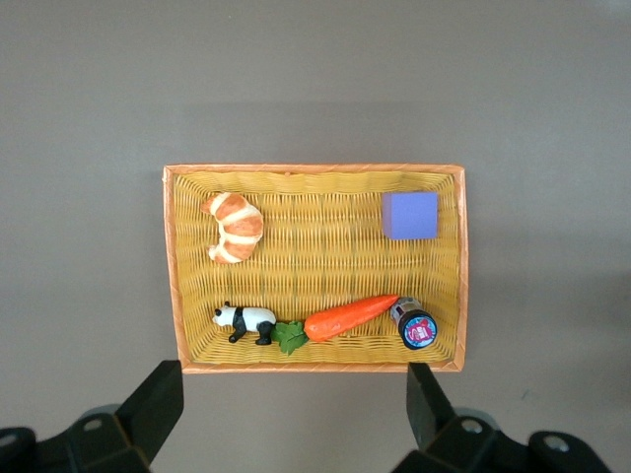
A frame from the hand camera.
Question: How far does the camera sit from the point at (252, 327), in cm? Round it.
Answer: 54

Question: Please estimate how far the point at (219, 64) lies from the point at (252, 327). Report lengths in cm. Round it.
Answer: 38

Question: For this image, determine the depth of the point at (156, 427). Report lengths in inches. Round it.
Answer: 5

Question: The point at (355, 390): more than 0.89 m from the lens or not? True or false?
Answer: False

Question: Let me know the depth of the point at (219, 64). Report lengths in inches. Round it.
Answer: 21

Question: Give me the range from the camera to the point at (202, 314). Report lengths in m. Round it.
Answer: 0.56

